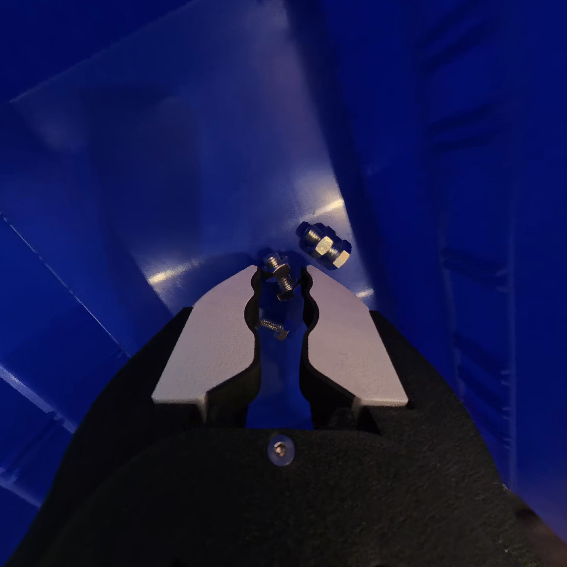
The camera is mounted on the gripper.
<question>I'd like to know the distance between pixel x=529, y=522 and pixel x=295, y=288. In centimetres, please.</question>
<answer>45.6 centimeters</answer>
<question>farther from camera: pixel x=130, y=237 or pixel x=529, y=522?</question>
<answer>pixel x=529, y=522</answer>
<question>What's the camera's distance to pixel x=162, y=43? In centimetres, please.</question>
<answer>10.4 centimeters</answer>
<question>What's the distance from my viewpoint to pixel x=425, y=251? In centimetres, please.</question>
<answer>11.1 centimeters</answer>
<question>What's the distance to pixel x=5, y=21 from the camera position? In centimetres, please.</question>
<answer>8.0 centimeters</answer>
<question>Is the gap between the camera and pixel x=295, y=288 smaller than 40 centimeters? Return a boolean.</question>
<answer>true</answer>
<question>6 centimeters — is pixel x=219, y=27 closer than that to the camera? Return a boolean.</question>
<answer>false</answer>
